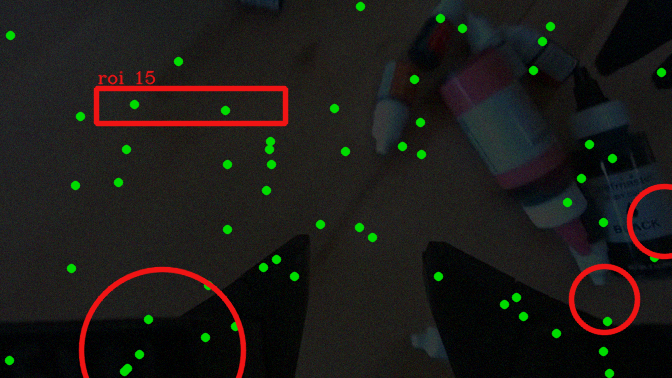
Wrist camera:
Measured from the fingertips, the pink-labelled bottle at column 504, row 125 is 4 inches away.
